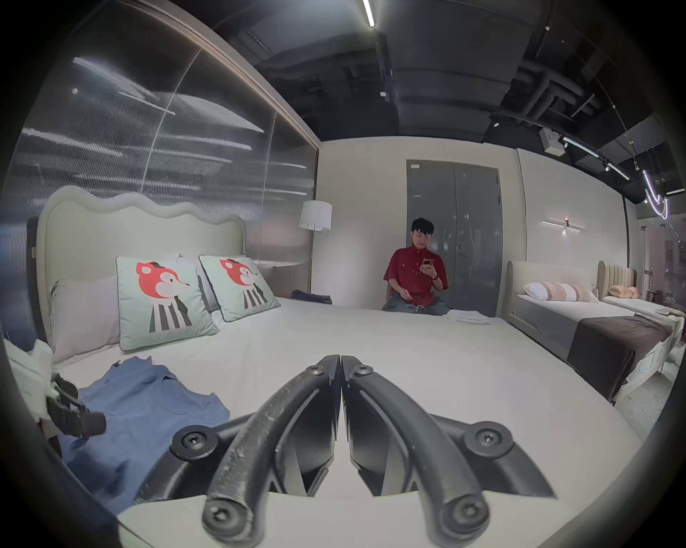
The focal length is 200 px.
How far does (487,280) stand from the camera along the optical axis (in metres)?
2.393

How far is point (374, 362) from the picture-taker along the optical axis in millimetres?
604

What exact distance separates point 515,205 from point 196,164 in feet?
12.236

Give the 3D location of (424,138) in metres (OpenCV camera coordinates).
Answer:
(1.248, -2.055, 2.475)

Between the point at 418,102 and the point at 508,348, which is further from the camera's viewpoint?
the point at 418,102

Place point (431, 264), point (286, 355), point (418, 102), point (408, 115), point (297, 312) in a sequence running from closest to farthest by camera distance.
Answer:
point (286, 355)
point (297, 312)
point (431, 264)
point (418, 102)
point (408, 115)

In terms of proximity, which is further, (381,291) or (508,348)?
(381,291)

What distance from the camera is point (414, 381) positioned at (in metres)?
0.490

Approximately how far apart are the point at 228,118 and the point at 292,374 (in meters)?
1.924

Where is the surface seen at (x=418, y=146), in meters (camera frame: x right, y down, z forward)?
(1.136, -1.922, 2.517)

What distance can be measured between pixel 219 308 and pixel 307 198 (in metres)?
2.236

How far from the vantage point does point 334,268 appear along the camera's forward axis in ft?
9.656

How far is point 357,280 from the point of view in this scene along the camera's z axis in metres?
2.856

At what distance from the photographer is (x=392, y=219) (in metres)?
2.702

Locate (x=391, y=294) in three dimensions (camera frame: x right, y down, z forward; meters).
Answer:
(0.392, 0.164, 1.588)

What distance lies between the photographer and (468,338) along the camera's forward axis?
0.777 m

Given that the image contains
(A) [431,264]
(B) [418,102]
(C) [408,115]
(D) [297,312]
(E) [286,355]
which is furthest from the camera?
(C) [408,115]

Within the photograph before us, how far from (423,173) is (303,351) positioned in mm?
2870

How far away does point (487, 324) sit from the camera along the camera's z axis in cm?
94.5

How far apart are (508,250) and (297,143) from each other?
10.854 feet

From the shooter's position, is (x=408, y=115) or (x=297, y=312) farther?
(x=408, y=115)

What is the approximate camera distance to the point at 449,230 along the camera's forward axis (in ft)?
8.248

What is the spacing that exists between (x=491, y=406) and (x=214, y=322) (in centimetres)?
108.5
